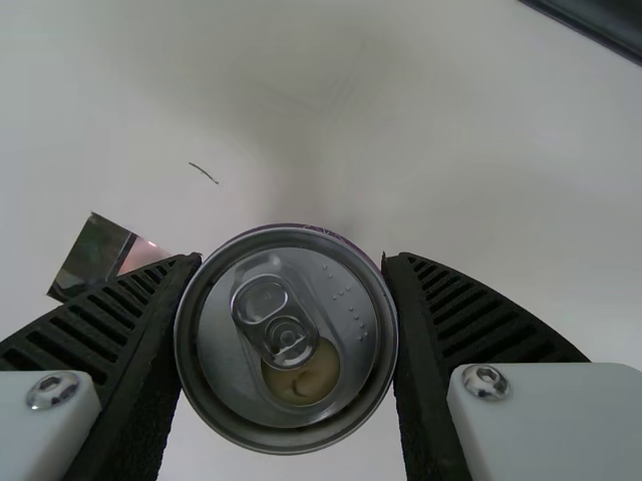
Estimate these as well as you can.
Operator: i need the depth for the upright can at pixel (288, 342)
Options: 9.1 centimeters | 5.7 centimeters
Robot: 9.1 centimeters
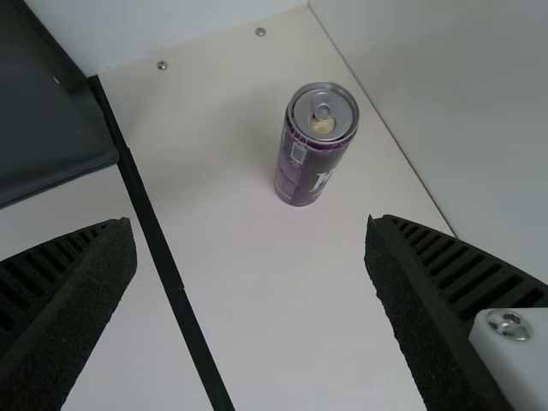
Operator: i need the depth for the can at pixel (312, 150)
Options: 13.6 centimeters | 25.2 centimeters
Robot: 25.2 centimeters
